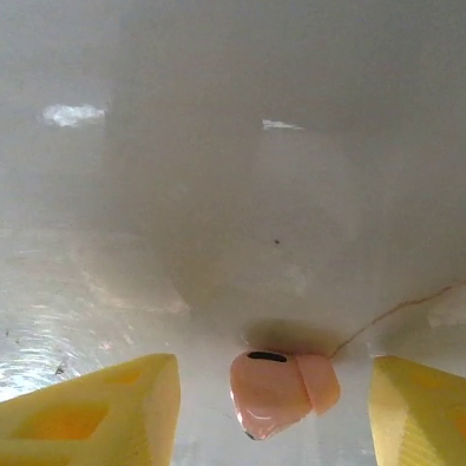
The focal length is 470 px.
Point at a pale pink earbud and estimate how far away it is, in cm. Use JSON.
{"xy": [276, 387], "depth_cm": 8.9}
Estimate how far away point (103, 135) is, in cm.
6.3
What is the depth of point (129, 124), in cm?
6.1
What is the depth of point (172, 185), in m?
0.068
